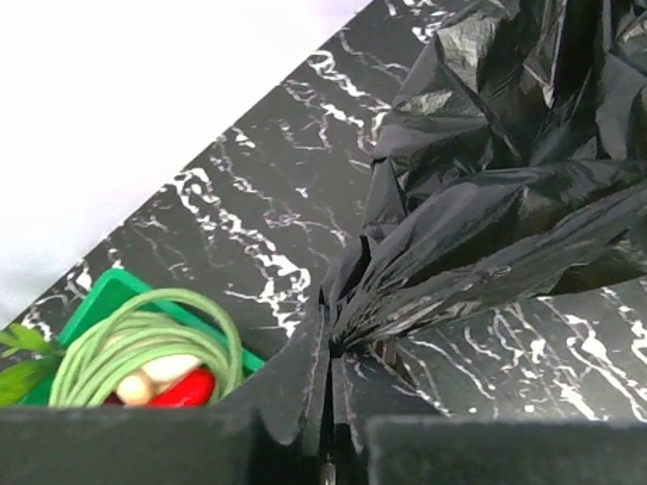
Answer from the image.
Estimate depth: the spot at 470,0. Measure in cm.
About 63.7 centimetres
What's the depth to the spot at 105,45? Measure in cm.
About 48.0 centimetres
At what distance from the camera does the spot at 121,327 appear? Measure in cm.
About 50.2 centimetres
How far is the spot at 343,234 beyond the spot at 45,53 as seen from the camera? Measure in cm.
About 12.5 centimetres
Quick one: depth of the spot at 402,74? Measure in cm.
About 62.5 centimetres
In this photo, does the spot at 225,175 lie less than 100 centimetres from the point the shot was taken from? Write 1 for yes and 0 for no.
1
What is the distance between the spot at 343,234 and the spot at 225,175, measured point to point? Measure in cm.
About 16.1 centimetres
